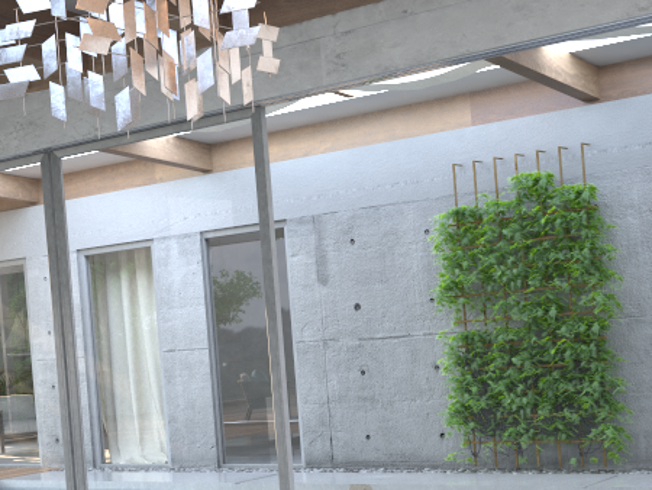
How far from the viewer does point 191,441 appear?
8.06 meters

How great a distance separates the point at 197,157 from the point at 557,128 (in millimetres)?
4188

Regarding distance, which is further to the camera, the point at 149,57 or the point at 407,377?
the point at 407,377

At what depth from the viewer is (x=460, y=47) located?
686cm

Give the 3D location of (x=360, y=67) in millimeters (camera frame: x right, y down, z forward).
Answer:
(182, -969, 7203)

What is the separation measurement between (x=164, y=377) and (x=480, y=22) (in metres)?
3.04

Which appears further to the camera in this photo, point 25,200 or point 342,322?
point 342,322

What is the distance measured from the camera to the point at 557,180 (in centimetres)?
1116

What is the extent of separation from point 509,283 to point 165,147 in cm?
416

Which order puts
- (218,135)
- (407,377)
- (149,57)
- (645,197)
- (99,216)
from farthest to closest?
(407,377)
(645,197)
(99,216)
(218,135)
(149,57)

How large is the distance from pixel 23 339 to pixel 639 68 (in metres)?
5.49

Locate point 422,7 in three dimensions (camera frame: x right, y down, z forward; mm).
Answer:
(502, -1242, 6962)

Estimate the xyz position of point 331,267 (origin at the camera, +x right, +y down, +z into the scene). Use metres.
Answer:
(0.05, 0.22, 12.47)

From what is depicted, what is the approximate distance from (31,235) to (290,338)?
4385mm

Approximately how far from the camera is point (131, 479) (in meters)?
8.36

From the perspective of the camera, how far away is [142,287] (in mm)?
8301

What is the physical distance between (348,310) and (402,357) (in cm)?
73

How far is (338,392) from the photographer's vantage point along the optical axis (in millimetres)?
12395

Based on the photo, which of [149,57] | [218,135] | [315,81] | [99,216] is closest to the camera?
[149,57]

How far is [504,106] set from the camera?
11.6 meters

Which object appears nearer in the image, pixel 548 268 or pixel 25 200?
pixel 25 200

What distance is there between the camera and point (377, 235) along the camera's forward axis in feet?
39.9

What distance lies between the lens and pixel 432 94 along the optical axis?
11785 mm
